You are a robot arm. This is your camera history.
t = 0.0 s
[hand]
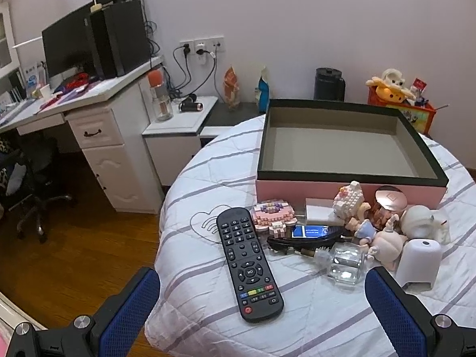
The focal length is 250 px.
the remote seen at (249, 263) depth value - 26.4 cm.
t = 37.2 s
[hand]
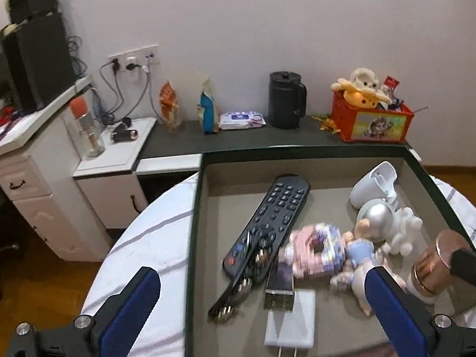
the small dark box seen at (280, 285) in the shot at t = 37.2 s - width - 2.2 cm.
